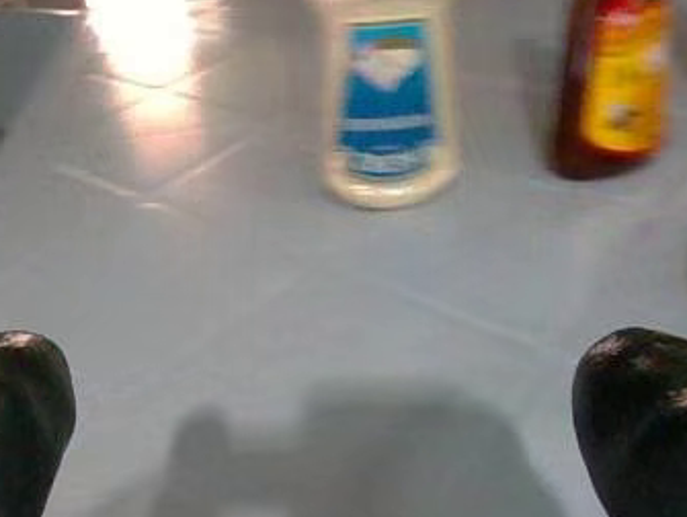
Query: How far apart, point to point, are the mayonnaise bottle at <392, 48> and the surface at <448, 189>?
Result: about 0.076 meters
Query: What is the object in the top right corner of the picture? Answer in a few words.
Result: A dark reddish sauce bottle
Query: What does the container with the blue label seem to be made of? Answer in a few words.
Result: Probably plastic
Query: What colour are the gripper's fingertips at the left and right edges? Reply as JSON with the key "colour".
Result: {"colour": "black"}
